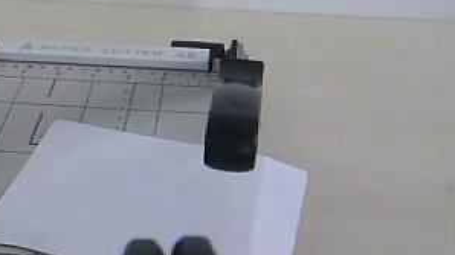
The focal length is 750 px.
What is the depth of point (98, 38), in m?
0.661
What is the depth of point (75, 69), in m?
0.558
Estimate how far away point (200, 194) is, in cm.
44.6
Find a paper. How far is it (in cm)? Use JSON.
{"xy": [95, 190], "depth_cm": 45.0}
